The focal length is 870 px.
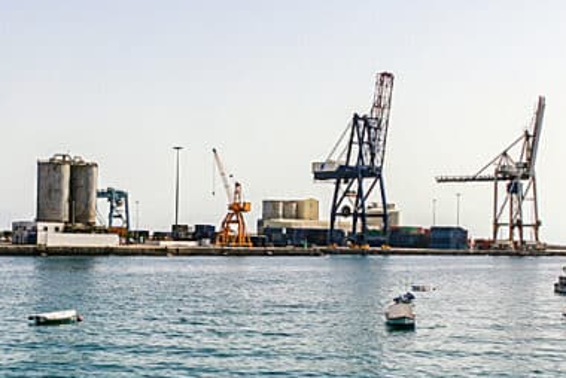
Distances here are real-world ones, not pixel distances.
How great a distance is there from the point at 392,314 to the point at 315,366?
1483 cm

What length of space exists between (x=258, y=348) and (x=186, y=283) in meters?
44.1

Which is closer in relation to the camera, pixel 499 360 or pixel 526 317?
pixel 499 360

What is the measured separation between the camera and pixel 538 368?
101 feet

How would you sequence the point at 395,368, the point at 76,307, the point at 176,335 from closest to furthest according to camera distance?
the point at 395,368 → the point at 176,335 → the point at 76,307

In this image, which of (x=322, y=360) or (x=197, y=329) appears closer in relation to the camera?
(x=322, y=360)

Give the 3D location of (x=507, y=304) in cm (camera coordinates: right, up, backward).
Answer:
(1599, -833, -6292)

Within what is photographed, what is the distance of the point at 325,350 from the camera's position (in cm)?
3430

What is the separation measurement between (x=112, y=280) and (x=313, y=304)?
26699 millimetres

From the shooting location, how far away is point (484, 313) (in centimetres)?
5454

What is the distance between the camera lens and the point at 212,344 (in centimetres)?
3458

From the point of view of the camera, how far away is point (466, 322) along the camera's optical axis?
47962mm

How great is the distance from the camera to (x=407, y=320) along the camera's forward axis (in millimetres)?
43070

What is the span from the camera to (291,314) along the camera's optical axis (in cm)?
5008

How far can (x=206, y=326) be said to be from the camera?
41377 millimetres

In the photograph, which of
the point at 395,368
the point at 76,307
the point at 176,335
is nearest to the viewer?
the point at 395,368

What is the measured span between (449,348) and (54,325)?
18.4m

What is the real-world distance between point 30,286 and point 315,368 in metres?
44.6

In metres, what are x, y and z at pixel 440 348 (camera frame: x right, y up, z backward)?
(6.41, -6.59, -35.76)

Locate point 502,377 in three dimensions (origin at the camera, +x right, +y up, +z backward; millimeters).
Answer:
(7049, -6093, -28199)

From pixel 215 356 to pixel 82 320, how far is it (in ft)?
49.0

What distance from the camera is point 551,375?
2921cm

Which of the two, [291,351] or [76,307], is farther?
[76,307]
